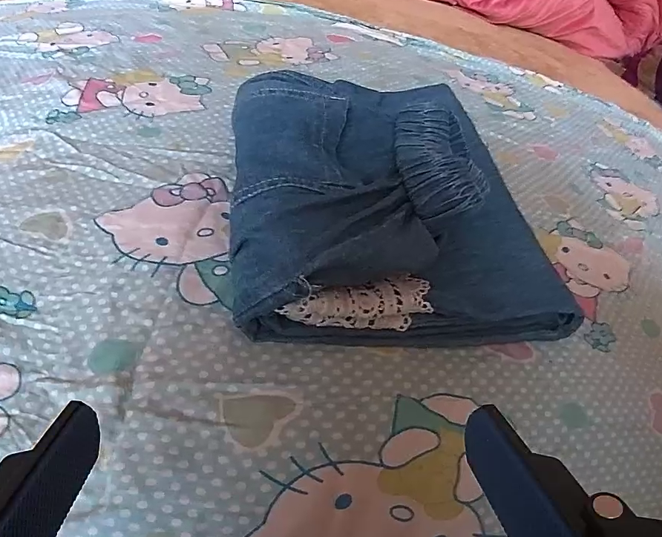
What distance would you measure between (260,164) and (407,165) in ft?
0.24

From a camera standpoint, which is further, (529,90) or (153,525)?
(529,90)

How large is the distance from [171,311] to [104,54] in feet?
1.06

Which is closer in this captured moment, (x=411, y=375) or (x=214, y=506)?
(x=214, y=506)

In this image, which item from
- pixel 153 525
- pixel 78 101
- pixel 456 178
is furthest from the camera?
pixel 78 101

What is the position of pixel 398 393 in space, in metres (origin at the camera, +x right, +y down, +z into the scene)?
(0.031, 0.055, 0.197)

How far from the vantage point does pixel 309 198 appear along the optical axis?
0.20 m

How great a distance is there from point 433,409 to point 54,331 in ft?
0.58

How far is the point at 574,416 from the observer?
0.664 ft

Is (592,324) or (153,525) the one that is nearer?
(153,525)

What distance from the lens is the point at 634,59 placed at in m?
0.81

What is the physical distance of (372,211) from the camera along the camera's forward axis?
20.2 cm

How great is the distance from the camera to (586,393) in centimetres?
21.2

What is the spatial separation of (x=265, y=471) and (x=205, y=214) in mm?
148

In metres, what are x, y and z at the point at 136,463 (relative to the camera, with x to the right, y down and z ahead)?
(-0.072, 0.074, 0.150)

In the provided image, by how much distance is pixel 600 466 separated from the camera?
18.5 cm

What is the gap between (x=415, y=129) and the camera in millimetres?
257

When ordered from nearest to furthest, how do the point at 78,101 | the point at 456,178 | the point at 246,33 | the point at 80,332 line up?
the point at 80,332, the point at 456,178, the point at 78,101, the point at 246,33

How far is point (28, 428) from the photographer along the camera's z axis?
14.7 cm

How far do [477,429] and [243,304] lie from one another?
0.11 meters

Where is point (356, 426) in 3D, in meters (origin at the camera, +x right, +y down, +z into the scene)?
(0.012, 0.065, 0.182)

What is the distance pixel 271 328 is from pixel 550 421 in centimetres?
14.5

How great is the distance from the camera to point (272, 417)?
6.96 inches
